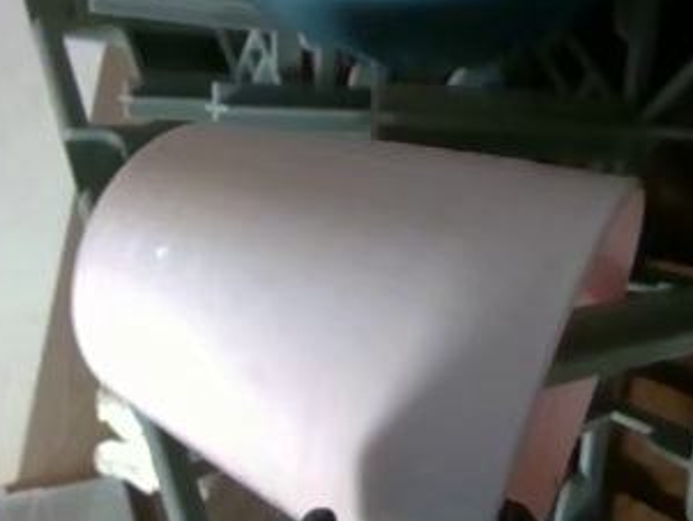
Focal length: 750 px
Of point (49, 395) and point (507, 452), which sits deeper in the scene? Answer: point (49, 395)
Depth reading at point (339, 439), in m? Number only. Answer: 0.100
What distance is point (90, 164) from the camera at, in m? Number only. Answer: 0.309
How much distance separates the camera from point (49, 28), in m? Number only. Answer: 0.340
